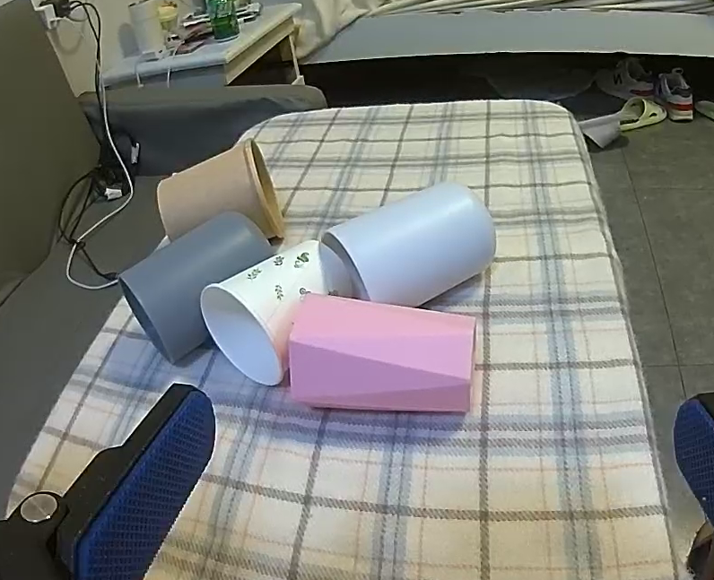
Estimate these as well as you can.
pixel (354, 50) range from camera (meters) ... 1.592
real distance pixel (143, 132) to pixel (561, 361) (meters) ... 1.002
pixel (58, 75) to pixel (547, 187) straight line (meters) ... 0.994
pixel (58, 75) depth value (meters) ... 0.958
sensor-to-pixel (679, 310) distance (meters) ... 0.955
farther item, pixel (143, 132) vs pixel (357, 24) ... pixel (357, 24)
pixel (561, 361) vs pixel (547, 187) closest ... pixel (561, 361)
